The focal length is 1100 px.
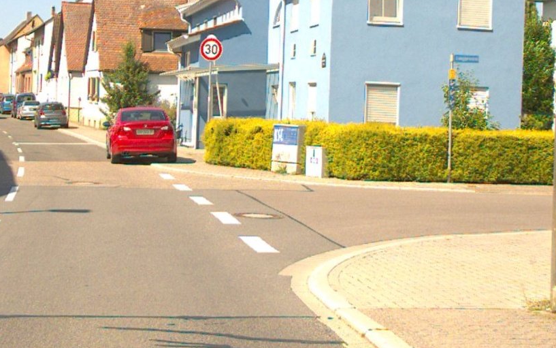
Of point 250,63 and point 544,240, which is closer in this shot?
point 544,240

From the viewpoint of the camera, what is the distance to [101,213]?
15808 millimetres

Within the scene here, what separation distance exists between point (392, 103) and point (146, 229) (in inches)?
654

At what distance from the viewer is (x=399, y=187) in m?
23.3

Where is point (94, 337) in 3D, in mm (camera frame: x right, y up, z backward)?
(-1239, -1055, -7449)

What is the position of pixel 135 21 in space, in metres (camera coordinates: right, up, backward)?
(-8.11, 8.26, -61.85)

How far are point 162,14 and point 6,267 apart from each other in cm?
5261

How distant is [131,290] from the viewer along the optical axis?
9307mm

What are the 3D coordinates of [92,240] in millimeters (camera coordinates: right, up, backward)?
(-2173, -740, -12844)

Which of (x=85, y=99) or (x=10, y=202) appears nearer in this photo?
(x=10, y=202)

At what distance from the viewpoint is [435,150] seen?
967 inches

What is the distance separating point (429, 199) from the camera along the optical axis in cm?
2072

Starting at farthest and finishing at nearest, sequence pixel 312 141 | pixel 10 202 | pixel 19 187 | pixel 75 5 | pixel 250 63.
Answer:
pixel 75 5, pixel 250 63, pixel 312 141, pixel 19 187, pixel 10 202

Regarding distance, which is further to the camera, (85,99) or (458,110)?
(85,99)

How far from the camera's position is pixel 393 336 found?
7482mm

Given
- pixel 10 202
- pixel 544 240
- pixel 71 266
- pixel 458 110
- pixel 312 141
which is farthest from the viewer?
pixel 458 110

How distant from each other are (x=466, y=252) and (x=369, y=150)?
11913 mm

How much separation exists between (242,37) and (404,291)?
3044 centimetres

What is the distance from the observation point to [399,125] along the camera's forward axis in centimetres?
2982

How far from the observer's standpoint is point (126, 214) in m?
15.9

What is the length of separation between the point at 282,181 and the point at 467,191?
390cm

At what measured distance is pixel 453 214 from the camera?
18.0 metres

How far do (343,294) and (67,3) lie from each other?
69.7 metres
